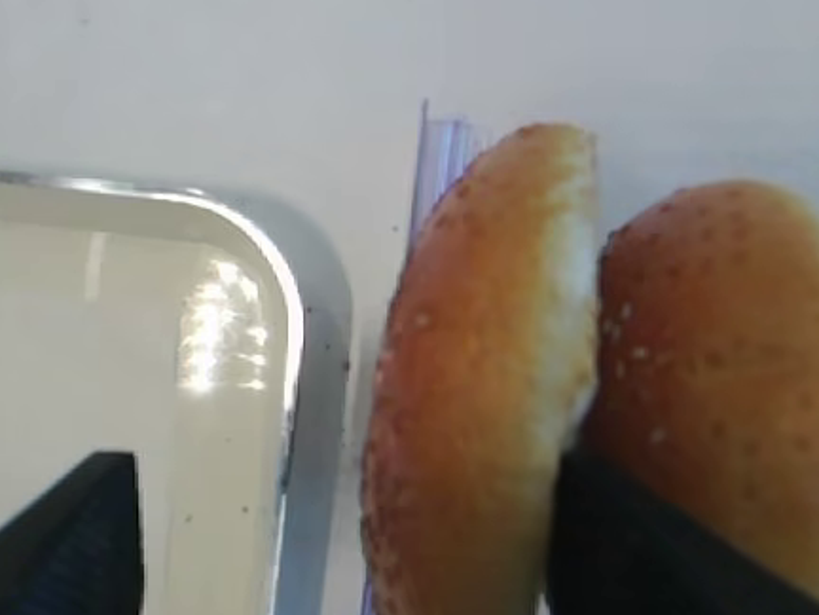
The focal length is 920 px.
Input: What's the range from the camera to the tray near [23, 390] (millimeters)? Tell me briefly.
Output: Close to 224 millimetres.
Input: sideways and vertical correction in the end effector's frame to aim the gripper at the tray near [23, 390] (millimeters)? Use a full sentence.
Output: It's 78 millimetres left and 29 millimetres down in the gripper's frame.
